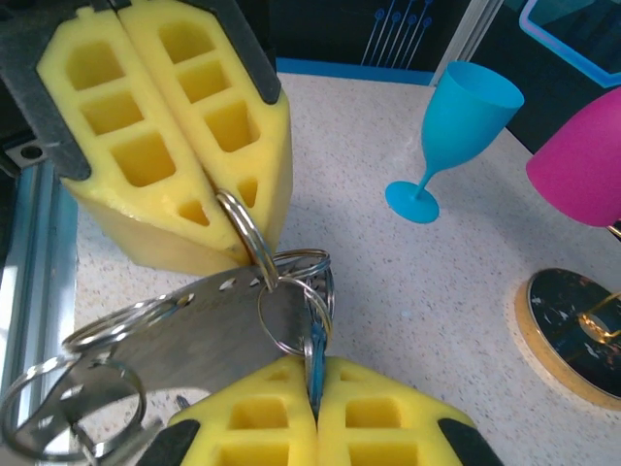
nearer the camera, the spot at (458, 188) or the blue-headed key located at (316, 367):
The blue-headed key located at (316, 367).
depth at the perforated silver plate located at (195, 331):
4 inches.
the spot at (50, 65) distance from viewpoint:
3 inches.
